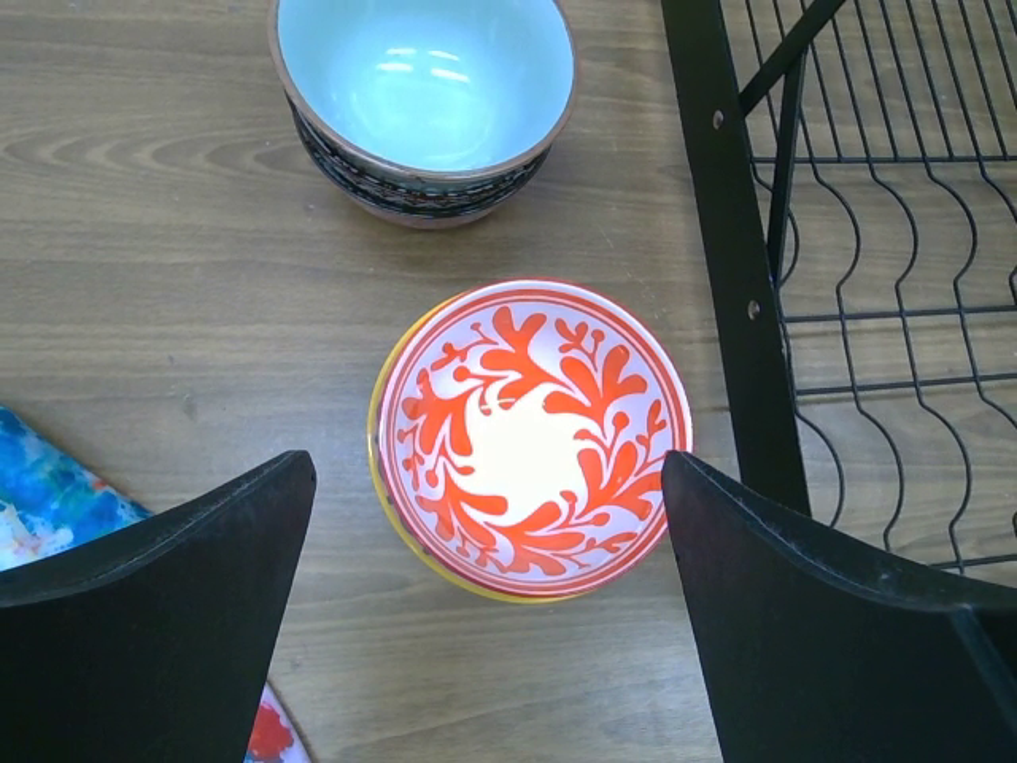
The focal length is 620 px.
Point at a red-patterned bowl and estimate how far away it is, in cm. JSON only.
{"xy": [533, 437], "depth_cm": 26.8}
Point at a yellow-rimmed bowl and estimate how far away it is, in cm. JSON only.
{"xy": [382, 485], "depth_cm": 22.2}
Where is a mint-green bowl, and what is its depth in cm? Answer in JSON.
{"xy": [421, 88], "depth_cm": 26.9}
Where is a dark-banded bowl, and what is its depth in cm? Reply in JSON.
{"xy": [406, 188], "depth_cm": 24.4}
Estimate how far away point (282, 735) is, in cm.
25.7
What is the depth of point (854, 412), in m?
0.33
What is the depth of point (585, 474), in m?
0.26
